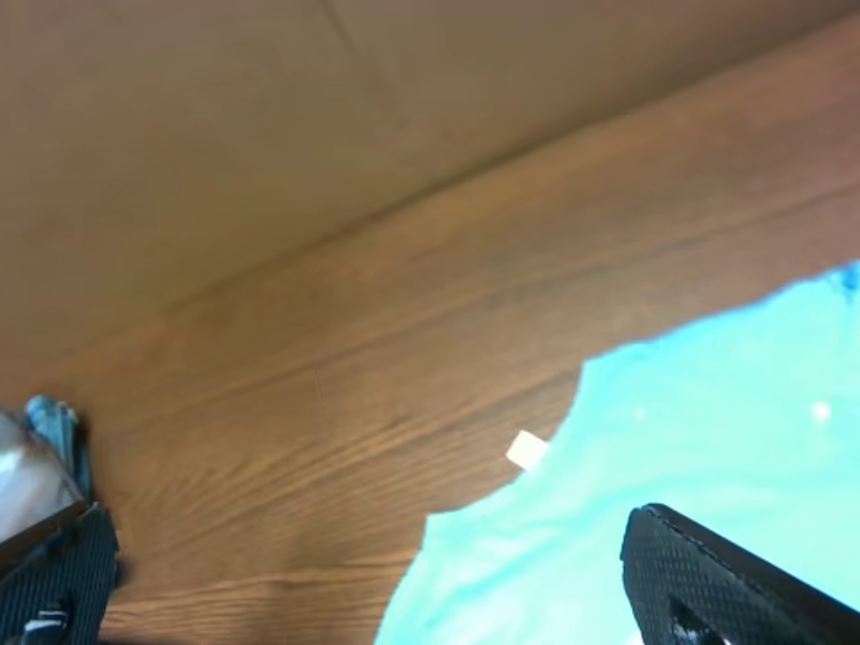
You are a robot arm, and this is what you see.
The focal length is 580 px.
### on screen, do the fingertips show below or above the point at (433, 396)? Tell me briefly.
In the 2D image, the fingertips are below the point at (433, 396).

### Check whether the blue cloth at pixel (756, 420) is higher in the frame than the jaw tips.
Yes.

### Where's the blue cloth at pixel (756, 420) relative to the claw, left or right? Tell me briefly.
Hmm, right.

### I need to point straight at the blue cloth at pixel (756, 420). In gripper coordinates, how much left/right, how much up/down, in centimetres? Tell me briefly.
Move 27.8 centimeters right and 16.7 centimeters down.

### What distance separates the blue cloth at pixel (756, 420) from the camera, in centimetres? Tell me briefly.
About 41.5 centimeters from the camera.

